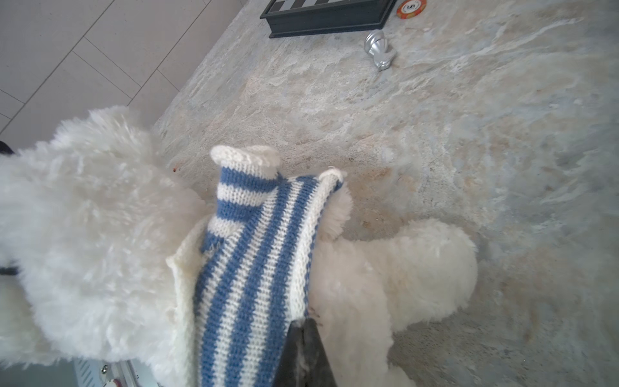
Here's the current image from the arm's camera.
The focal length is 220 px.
Let me know the depth of the blue-and-white striped knitted sweater located at <255, 268>. about 10.3 centimetres
Need depth of the spot at <272, 342> from the camera. about 9.4 centimetres
Is the spot at <334, 147> in excess of 20 centimetres from the lens? Write 1 for yes and 0 for no. 1
From this vantage point, how far off is the spot at <545, 37>? about 23.5 centimetres
Depth order question: does the spot at <552, 285> come after the spot at <176, 193> going away from the camera? Write 1 for yes and 0 for no. 1
How far is the blue-and-white striped knitted sweater located at <255, 268> away from the spot at <45, 310>? about 9.2 centimetres
camera to the spot at <72, 350> distance pls about 10.2 centimetres
